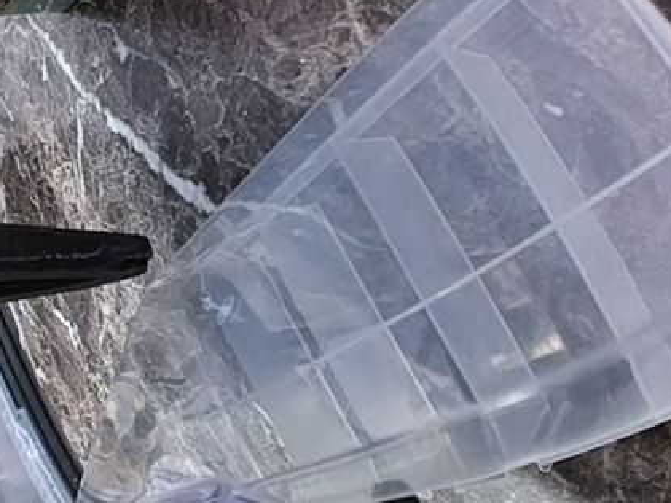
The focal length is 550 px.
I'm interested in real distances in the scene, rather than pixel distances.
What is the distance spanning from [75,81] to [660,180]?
19.6cm

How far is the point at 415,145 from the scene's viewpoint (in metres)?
0.101

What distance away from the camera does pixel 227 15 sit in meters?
0.128

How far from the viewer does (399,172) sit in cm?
10.4

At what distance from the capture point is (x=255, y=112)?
0.128 metres

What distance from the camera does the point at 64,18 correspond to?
186 mm

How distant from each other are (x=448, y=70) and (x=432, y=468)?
8.1 cm

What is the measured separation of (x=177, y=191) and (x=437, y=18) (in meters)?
0.093

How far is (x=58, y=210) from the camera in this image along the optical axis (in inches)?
8.46

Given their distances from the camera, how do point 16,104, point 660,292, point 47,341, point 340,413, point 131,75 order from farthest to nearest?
point 47,341 → point 16,104 → point 131,75 → point 340,413 → point 660,292

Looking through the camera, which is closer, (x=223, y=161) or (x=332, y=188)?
(x=332, y=188)

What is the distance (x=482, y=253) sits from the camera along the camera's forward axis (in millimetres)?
96

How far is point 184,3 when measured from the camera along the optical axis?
0.138 m

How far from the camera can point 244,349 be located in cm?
13.6

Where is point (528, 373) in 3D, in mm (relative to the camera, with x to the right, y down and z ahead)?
(35, 22, 93)

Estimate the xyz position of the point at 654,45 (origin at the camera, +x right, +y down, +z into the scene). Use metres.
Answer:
(0.050, -0.031, 0.070)

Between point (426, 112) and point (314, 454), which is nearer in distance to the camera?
point (426, 112)

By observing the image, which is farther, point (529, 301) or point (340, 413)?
point (340, 413)

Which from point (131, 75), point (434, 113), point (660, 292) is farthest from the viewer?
point (131, 75)

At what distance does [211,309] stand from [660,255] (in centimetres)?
10.7

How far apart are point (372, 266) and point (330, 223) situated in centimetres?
1.3

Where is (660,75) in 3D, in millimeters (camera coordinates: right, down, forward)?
(50, -26, 71)
